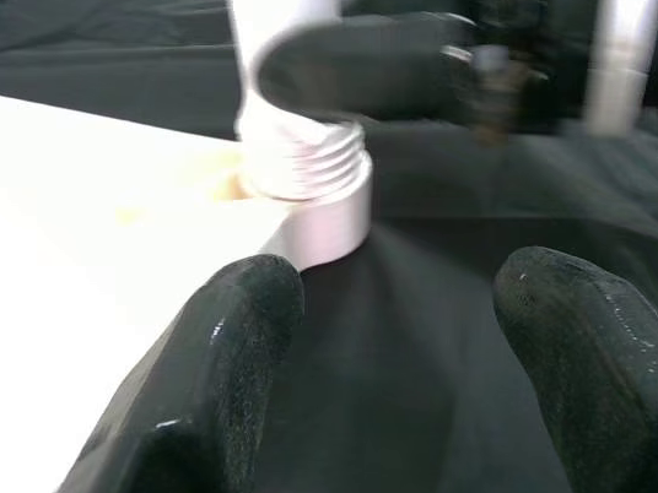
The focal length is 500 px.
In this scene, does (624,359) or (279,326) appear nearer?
(624,359)

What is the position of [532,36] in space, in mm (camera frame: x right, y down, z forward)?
(54, -56, 129)

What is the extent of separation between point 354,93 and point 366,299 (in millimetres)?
105

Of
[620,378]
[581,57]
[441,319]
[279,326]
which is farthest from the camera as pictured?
[441,319]

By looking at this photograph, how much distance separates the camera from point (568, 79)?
129 mm

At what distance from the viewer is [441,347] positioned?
202 mm

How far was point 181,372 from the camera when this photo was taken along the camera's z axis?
0.206 ft

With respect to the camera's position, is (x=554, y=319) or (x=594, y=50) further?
(x=594, y=50)

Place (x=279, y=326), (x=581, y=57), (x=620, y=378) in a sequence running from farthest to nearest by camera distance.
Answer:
1. (x=581, y=57)
2. (x=279, y=326)
3. (x=620, y=378)

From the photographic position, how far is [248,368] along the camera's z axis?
7.2 centimetres

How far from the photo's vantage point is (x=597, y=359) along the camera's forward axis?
0.206 ft

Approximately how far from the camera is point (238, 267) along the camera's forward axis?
9.0cm

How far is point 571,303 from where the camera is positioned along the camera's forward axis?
7.1 cm

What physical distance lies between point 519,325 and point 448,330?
4.77 inches

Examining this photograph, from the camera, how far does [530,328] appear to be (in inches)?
3.33

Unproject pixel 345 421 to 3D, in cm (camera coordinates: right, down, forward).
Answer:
(0.6, 6.4, 18.2)

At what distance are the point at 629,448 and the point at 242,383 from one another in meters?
0.050

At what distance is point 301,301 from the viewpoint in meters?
0.107

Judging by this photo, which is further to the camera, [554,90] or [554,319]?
[554,90]

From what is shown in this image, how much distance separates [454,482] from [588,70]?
132 millimetres

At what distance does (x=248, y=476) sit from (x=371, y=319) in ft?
0.483

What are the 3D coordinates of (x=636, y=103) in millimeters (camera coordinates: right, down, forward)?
(82, -38, 127)

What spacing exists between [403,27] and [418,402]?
12.9 centimetres
